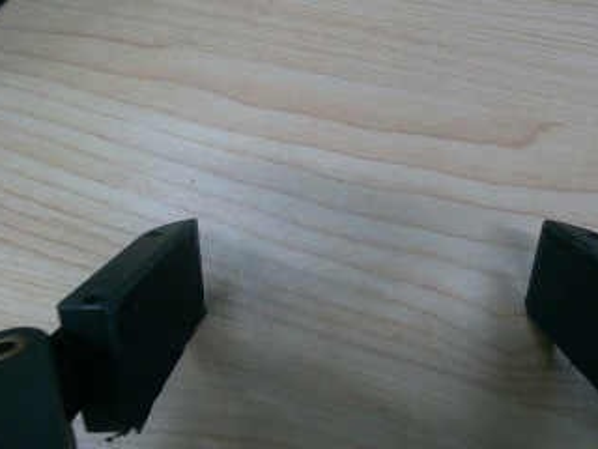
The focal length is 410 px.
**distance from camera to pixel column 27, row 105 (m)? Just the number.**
0.139

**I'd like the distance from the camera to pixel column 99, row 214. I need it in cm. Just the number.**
11.7

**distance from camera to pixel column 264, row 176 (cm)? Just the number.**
12.0

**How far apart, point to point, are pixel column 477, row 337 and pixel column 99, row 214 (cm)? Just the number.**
10.5

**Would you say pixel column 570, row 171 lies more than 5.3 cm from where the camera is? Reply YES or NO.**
YES

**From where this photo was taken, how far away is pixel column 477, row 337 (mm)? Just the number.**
94

